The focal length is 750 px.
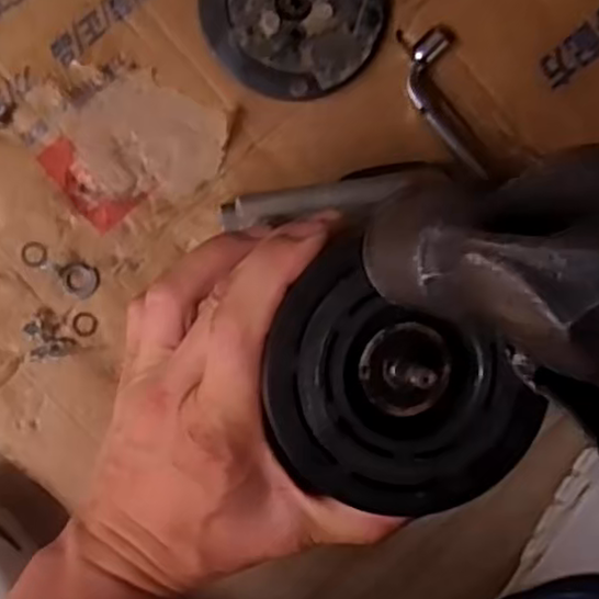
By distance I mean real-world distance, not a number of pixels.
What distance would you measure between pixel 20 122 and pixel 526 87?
0.287 metres

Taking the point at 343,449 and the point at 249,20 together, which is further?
the point at 249,20

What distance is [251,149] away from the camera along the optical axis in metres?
0.432

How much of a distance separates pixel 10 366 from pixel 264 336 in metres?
0.213

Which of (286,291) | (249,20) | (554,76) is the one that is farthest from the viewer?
(554,76)

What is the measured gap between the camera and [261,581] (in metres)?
0.455

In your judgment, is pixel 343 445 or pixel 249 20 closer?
pixel 343 445

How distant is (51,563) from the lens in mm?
283

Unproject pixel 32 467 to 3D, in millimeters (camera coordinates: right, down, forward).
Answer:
(-152, 96, 412)

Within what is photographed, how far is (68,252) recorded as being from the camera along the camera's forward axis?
0.412 m

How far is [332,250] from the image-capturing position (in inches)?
10.14

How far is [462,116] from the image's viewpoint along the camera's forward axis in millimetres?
448

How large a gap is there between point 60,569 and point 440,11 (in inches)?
14.12

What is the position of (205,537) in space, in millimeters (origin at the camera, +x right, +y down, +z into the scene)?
(-36, 90, 280)

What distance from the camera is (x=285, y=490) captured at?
28.3cm

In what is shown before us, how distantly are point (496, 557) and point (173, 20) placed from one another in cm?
38.6

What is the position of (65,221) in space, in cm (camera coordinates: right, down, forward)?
(-13.1, -4.4, 41.1)

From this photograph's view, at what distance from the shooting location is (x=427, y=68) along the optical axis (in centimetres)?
44.5

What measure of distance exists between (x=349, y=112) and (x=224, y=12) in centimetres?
8.9

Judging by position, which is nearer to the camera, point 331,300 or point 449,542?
point 331,300

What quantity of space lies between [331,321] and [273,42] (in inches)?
8.44

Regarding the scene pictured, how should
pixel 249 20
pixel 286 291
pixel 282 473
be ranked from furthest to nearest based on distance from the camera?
pixel 249 20 > pixel 282 473 > pixel 286 291

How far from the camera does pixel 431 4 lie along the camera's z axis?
0.446m
